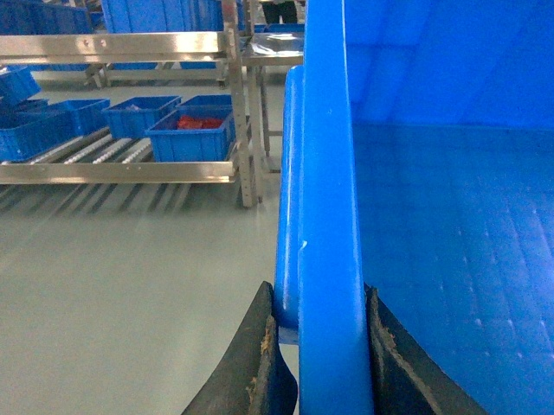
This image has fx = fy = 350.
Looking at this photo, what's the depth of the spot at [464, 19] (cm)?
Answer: 20.6cm.
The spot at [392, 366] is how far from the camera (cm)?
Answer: 7.1cm.
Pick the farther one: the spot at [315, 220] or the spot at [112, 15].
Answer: The spot at [112, 15].
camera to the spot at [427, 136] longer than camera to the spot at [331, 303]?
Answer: Yes.
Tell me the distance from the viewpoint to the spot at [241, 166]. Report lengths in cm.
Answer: 164.9cm.
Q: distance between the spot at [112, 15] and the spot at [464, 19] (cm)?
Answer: 132.7cm.
